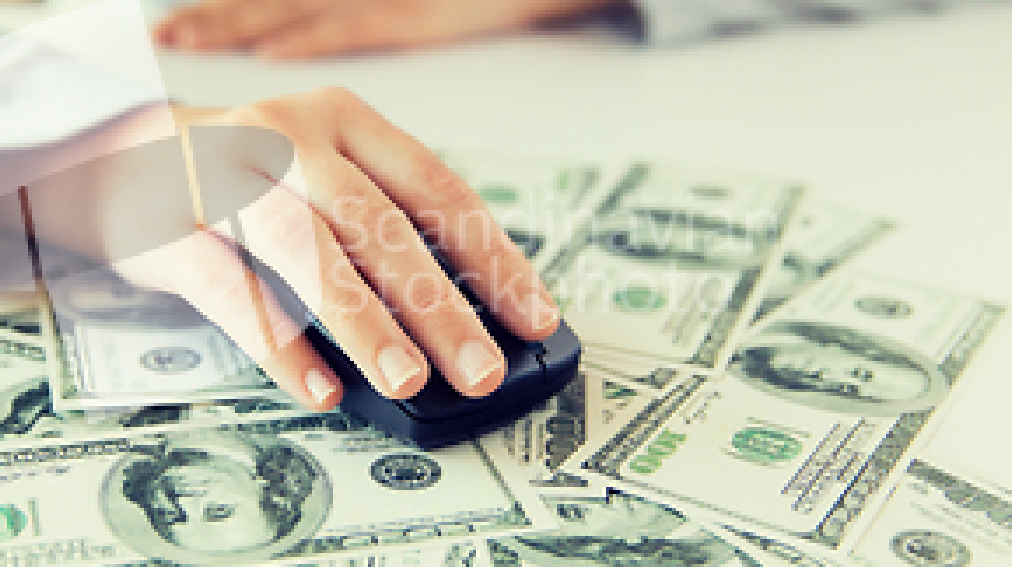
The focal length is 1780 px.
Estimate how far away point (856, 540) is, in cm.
38.4
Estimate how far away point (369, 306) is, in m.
0.425
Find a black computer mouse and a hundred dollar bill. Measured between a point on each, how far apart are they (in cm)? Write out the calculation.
Black computer mouse: pixel (449, 404), depth ≈ 41.1 cm
Hundred dollar bill: pixel (141, 512), depth ≈ 39.1 cm
Difference across the image ≈ 7.2 cm
Depth difference = 41.1 - 39.1 = 2.0 cm
Total distance = √(difference across the image² + depth difference²) = √(7.2² + 2.0²) = 7.5 cm
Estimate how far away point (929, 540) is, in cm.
38.4
